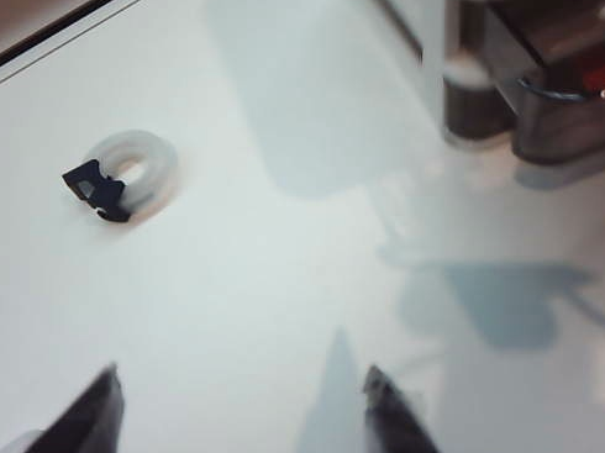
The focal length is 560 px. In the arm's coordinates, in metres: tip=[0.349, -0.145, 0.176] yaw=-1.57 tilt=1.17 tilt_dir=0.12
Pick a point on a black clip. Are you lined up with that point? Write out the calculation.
Black clip: pixel (106, 196)
Going straight down, the gripper lands: below the picture
Offset right in the picture ≈ -0.128 m
Offset up in the picture ≈ 0.138 m
Picture right, in the arm's axes = (cos(yaw), sin(yaw)) = (cos(-1.57), sin(-1.57)) = (0.001, -1.000)
Picture up, in the arm's axes = (-sin(yaw), cos(yaw)) = (1.000, 0.001)
Move = offset right × picture right + offset up × picture up = -0.128 × (0.001, -1.000) + 0.138 × (1.000, 0.001) = (0.138, 0.128) m
Target = tip + move = (0.349, -0.145) + (0.138, 0.128) = (0.487, -0.017) m
Distance to move = √(0.138² + 0.128²) = 0.188 m
Lined up (within 0.02 m)? 0.188 ≥ 0.02, so no
